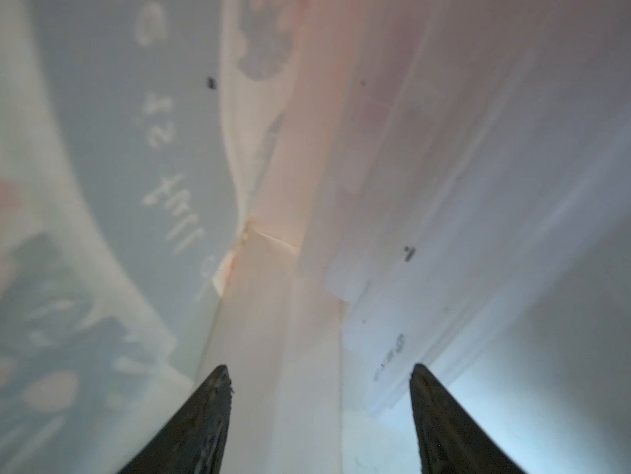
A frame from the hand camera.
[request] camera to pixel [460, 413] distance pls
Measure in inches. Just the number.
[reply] 2.8
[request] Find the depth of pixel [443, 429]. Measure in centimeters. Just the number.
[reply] 7.2
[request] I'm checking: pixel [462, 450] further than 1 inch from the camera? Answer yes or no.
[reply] yes
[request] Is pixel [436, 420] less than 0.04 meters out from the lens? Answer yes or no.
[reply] no
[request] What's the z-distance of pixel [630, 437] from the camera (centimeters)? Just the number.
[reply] 10.3
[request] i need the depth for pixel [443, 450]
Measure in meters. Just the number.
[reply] 0.074
